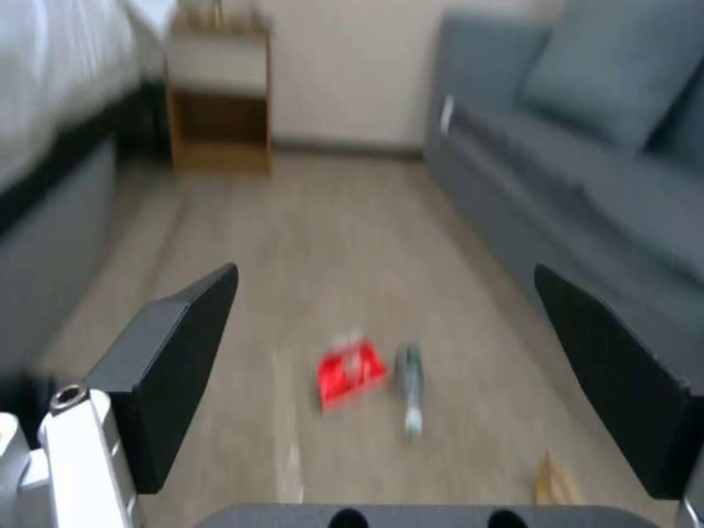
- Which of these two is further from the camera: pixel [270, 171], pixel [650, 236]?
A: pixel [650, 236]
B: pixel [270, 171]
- B
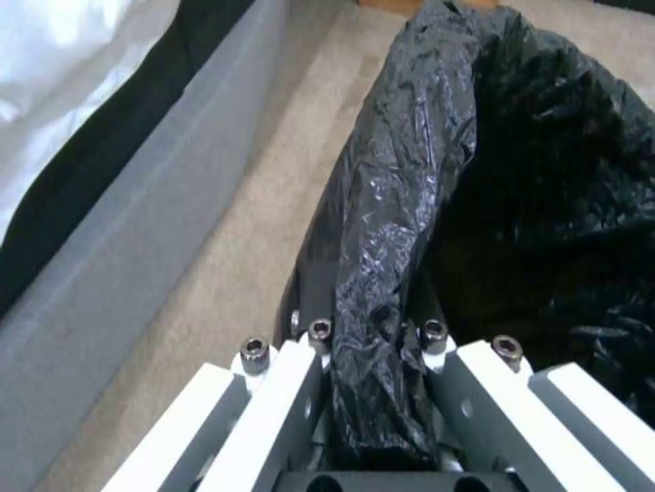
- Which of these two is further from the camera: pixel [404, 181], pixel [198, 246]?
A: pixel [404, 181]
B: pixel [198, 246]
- B
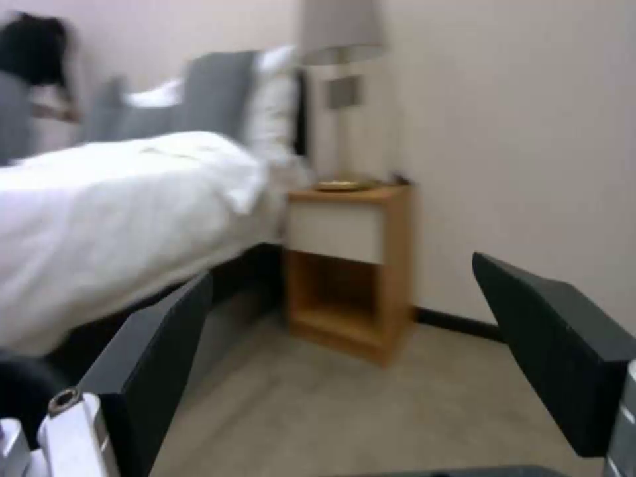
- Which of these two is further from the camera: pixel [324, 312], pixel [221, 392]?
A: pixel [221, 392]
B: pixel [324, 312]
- B
